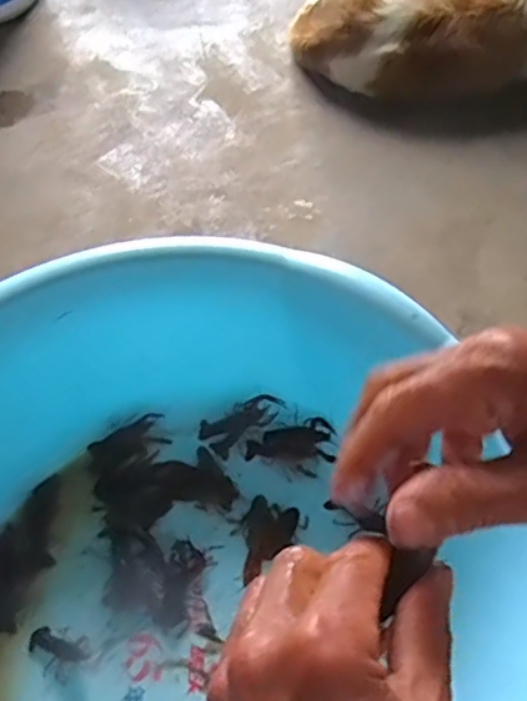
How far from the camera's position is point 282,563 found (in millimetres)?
267

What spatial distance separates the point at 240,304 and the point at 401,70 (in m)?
0.504

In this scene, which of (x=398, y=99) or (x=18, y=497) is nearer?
(x=18, y=497)

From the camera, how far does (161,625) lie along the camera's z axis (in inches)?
25.97

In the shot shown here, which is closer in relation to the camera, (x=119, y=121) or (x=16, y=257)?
(x=16, y=257)

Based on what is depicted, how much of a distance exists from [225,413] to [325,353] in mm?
150

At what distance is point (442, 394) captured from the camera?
252 millimetres

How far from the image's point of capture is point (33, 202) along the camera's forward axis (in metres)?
0.932

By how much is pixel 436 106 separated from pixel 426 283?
1.011 feet

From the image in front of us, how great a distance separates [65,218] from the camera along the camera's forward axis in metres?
0.915

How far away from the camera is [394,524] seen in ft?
0.816

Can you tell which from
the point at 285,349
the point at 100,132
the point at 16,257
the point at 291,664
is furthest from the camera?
the point at 100,132

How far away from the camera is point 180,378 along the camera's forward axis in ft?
2.432

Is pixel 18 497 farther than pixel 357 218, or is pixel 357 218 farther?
pixel 357 218

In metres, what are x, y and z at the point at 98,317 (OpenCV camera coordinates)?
(-0.155, -0.031, 0.654)

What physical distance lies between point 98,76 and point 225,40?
0.211 metres

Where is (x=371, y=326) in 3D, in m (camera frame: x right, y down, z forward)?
(0.093, -0.022, 0.614)

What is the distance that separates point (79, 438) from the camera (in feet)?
2.431

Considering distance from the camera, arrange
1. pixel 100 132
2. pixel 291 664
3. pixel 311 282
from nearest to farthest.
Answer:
pixel 291 664
pixel 311 282
pixel 100 132

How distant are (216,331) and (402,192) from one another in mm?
388

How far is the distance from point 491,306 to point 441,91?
13.58 inches

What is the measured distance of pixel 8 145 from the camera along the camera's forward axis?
98.9 cm

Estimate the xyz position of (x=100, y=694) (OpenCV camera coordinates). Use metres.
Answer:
(-0.146, 0.307, 0.634)
